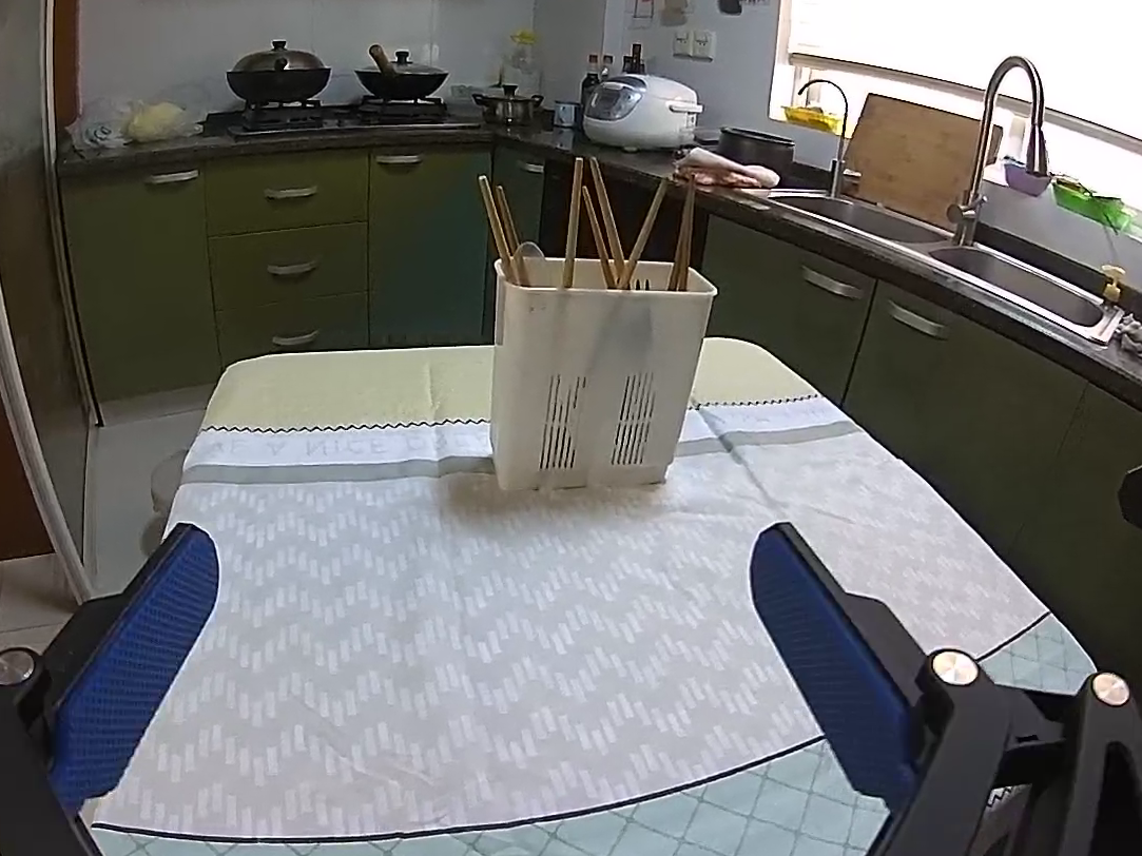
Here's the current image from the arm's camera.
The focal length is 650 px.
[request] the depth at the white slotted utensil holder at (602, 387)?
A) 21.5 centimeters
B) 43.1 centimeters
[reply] B
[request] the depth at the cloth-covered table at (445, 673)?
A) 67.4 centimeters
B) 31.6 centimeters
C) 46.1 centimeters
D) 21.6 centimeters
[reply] B
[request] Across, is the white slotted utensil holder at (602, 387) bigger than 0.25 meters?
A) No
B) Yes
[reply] A
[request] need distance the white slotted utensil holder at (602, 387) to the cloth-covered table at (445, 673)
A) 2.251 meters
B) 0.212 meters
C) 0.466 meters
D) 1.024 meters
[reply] B
